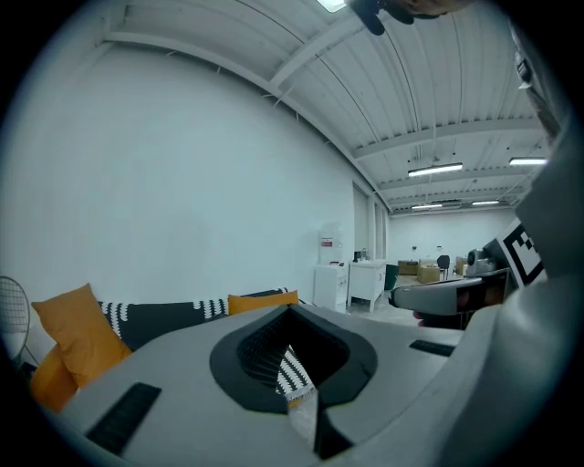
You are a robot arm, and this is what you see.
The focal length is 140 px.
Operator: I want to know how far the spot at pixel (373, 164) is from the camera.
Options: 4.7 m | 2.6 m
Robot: 2.6 m
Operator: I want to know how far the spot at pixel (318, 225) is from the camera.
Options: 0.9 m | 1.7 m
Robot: 1.7 m
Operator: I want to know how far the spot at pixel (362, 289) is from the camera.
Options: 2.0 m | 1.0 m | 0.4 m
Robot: 2.0 m
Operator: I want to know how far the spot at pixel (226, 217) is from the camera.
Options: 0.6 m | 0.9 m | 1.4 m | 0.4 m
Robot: 0.9 m
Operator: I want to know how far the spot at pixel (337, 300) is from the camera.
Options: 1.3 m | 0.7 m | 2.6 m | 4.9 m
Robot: 1.3 m
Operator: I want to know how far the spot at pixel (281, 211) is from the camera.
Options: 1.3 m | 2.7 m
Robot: 1.3 m
